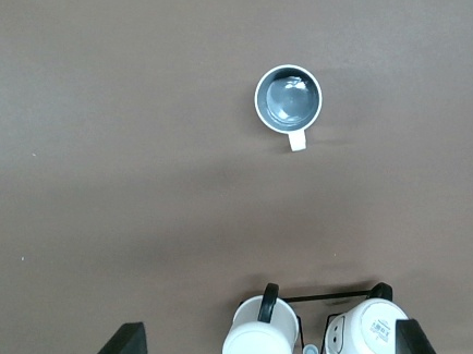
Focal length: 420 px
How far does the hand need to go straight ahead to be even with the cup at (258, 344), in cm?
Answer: 33.9 cm
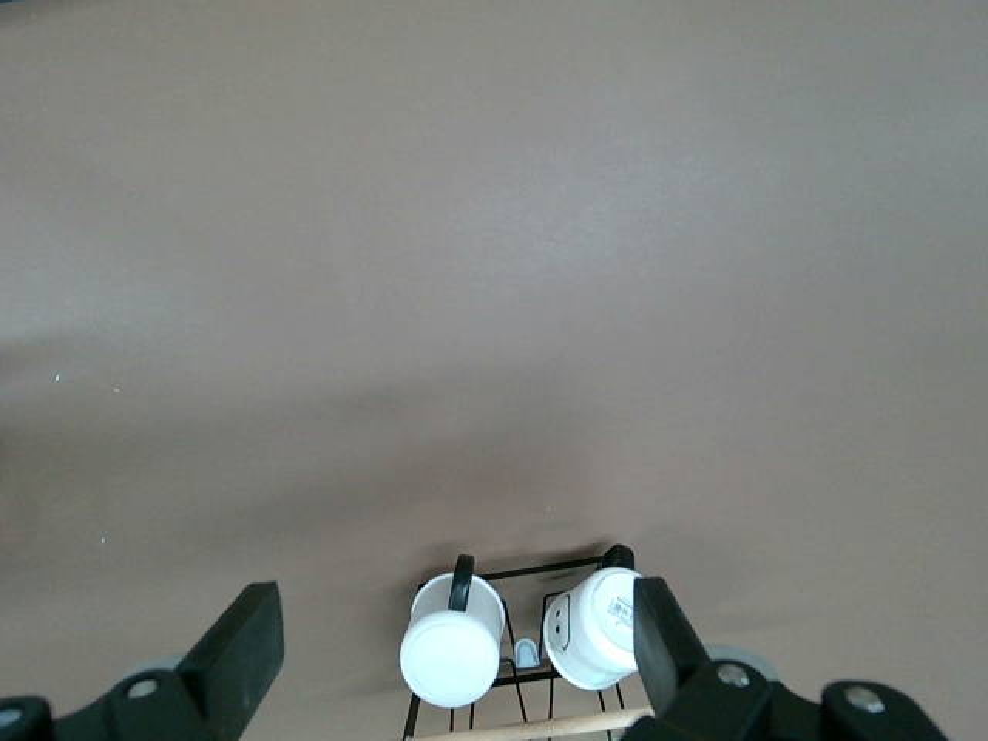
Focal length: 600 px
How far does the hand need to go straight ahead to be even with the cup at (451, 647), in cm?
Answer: 33.3 cm
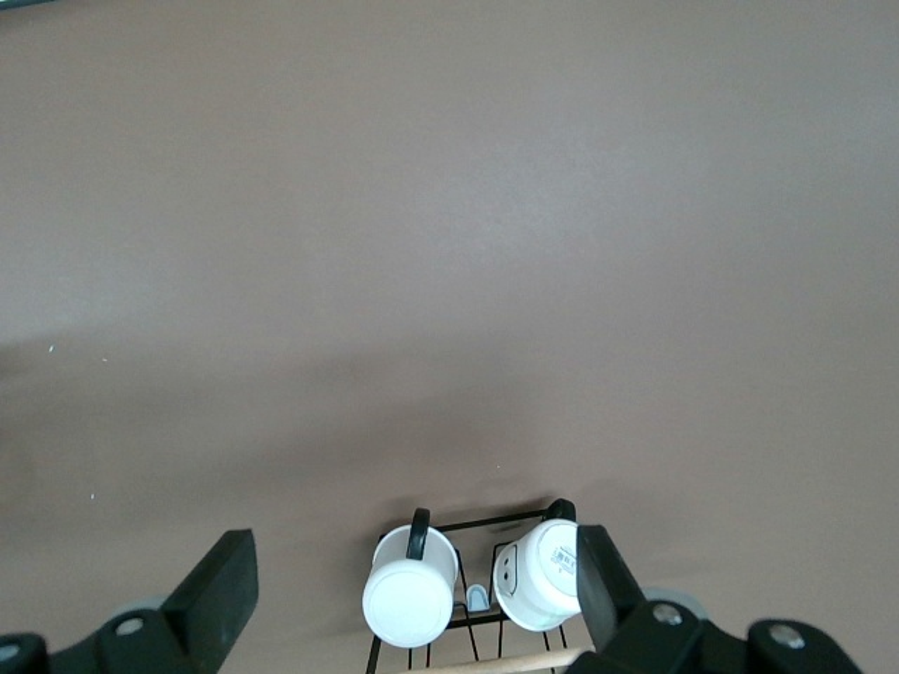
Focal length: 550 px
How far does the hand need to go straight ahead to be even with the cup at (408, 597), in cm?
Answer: 33.3 cm
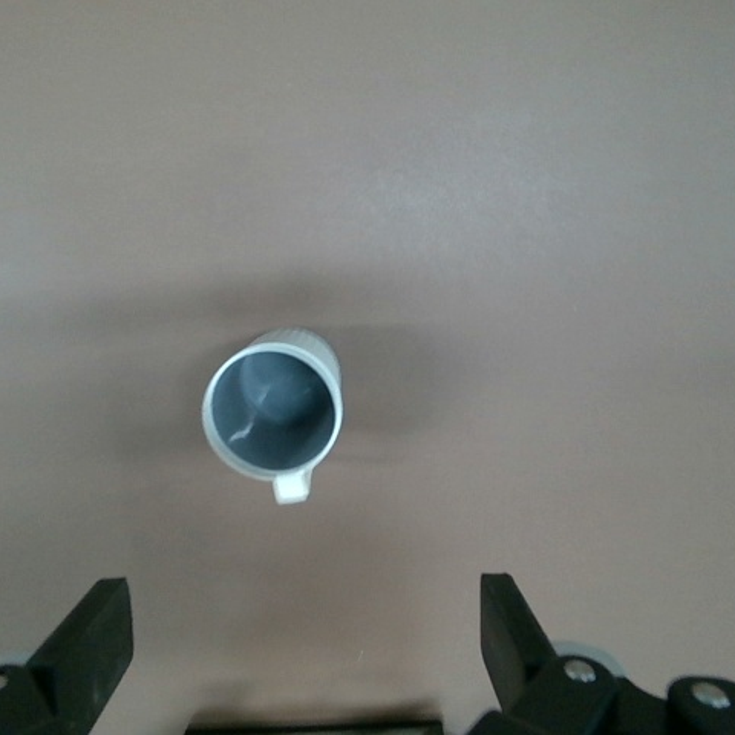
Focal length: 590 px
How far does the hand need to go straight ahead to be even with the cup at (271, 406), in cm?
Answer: 28.4 cm
